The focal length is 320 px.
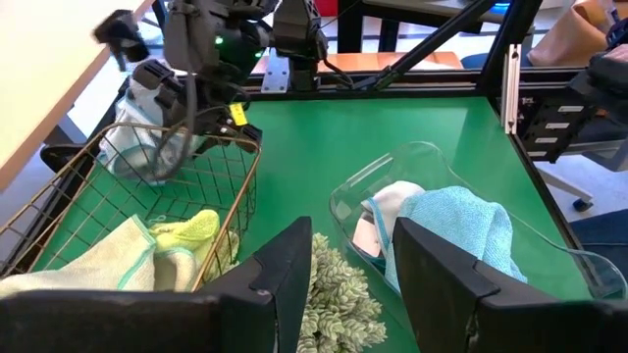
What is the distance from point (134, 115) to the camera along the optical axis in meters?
0.421

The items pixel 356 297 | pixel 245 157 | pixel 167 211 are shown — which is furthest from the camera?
pixel 245 157

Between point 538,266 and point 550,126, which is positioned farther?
point 550,126

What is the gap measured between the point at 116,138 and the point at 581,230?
0.770 metres

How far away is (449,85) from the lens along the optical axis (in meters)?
0.640

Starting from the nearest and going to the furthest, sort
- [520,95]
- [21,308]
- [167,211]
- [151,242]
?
[21,308] < [151,242] < [167,211] < [520,95]

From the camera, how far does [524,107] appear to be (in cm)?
66.1

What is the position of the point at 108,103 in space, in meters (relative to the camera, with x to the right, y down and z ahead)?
(-0.470, -0.174, 0.710)

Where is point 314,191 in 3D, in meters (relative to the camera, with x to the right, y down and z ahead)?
(-0.004, 0.017, 0.497)

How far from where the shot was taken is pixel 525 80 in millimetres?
652

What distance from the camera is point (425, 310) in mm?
81

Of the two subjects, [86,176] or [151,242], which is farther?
[86,176]

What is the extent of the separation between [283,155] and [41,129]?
1.505 ft

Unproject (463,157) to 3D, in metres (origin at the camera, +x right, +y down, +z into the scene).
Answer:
(0.247, -0.039, 0.534)

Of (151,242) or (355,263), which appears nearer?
(151,242)

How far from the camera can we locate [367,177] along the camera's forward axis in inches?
15.44

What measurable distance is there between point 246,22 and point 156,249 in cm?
27.2

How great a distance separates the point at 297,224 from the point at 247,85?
0.617m

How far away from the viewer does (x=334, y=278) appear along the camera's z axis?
272mm

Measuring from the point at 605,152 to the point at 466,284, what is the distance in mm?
1325

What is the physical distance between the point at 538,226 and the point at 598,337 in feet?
1.653

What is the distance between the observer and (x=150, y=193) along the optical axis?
49.9 cm

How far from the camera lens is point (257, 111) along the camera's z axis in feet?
2.039
